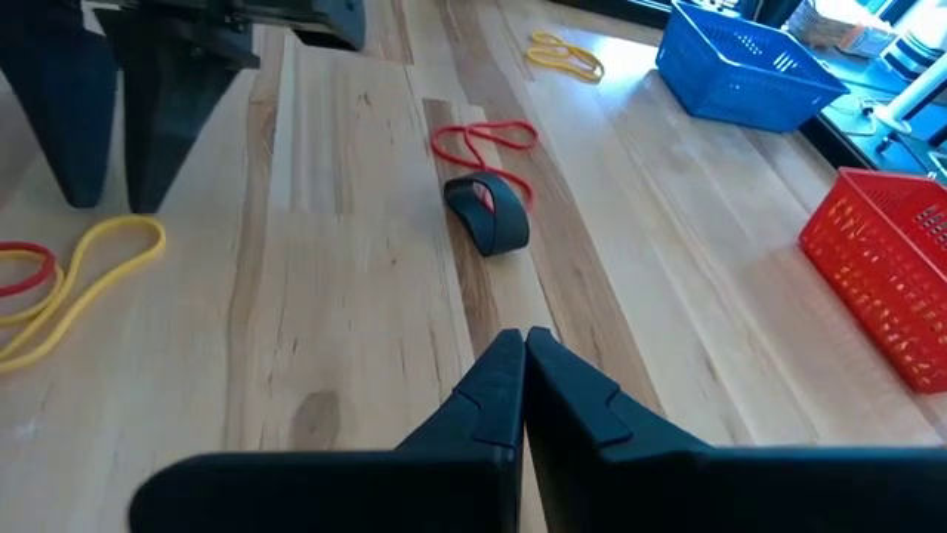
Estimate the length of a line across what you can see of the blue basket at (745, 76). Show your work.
Real size ≈ 16.3 cm
Edge pixels: (659, 51), (834, 100)
Size in pixels = sqrt((834 - 659)^2 + (100 - 51)^2) = 182 px
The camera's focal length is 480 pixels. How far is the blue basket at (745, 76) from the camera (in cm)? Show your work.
Distance from the camera = focal length * real size / size in pixels = 480 * 16.3 / 182 = 43.0 cm
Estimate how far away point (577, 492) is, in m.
0.07
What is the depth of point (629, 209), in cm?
31.6
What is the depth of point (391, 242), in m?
0.24
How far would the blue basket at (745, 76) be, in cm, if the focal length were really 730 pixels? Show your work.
Distance from the camera = focal length * real size / size in pixels = 730 * 16.3 / 182 = 65.4 cm
